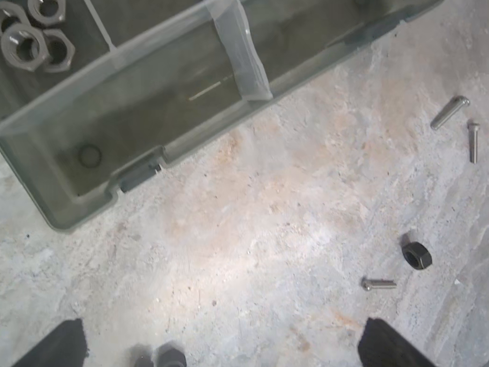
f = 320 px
[request] Is the black nut located at (415, 252) neither left of the centre nor in the exact middle of the photo?
a: yes b: no
[reply] a: yes
[request] Using screen coordinates where y increases downward, is the dy needed to move a cursor from the thin screw located at (460, 101) to the black nut located at (415, 252) negative or positive?
a: negative b: positive
[reply] b: positive
[request] If this photo were flipped vertically, which side would the thin screw located at (460, 101) be on, right or left?
a: right b: left
[reply] a: right
